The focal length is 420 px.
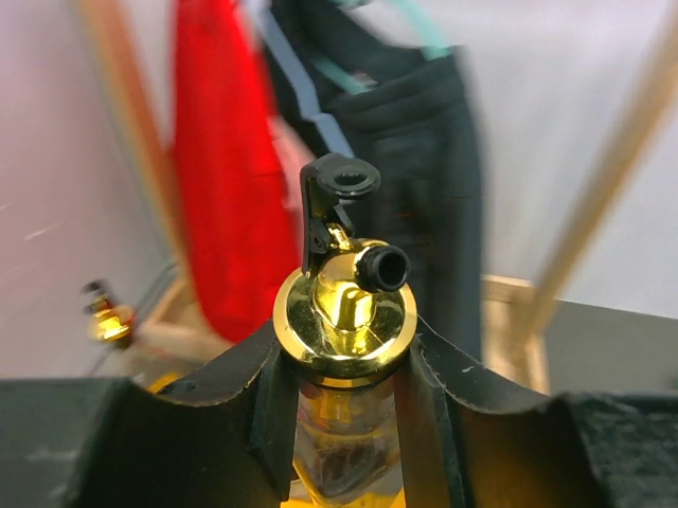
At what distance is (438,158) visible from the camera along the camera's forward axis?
298 millimetres

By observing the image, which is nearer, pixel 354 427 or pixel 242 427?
pixel 242 427

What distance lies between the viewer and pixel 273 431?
87mm

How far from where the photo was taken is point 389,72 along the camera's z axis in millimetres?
349

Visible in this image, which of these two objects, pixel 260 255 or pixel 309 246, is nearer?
pixel 309 246

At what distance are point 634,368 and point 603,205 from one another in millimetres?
373

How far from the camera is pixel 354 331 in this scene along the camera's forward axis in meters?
0.102

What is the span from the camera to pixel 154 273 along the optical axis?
80.4 cm

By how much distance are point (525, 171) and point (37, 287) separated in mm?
695

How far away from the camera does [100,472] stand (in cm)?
3.4

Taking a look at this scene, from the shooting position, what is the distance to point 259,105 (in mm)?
252

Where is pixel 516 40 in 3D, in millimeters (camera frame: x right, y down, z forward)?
(206, -256, 491)

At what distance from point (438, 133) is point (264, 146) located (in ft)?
0.399

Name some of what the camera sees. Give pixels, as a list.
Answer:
- tall clear gold-topped bottle (341,318)

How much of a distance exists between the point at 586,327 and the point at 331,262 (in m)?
0.732

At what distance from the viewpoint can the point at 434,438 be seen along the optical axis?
0.230ft

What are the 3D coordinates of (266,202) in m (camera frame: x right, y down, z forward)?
(-0.051, -0.034, 0.272)
